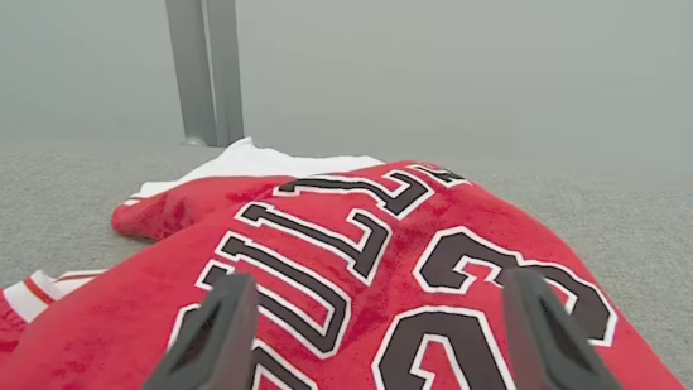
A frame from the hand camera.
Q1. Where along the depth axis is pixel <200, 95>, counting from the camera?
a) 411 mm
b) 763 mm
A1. b) 763 mm

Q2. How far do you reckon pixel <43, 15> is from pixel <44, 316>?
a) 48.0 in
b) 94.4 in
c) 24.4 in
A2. c) 24.4 in

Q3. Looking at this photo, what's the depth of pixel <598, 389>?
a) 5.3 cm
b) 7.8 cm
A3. b) 7.8 cm

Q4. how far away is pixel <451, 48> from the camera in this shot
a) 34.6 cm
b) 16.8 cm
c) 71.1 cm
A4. c) 71.1 cm

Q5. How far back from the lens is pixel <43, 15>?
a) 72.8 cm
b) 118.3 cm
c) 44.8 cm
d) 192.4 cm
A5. a) 72.8 cm

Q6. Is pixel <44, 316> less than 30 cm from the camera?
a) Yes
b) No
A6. a) Yes

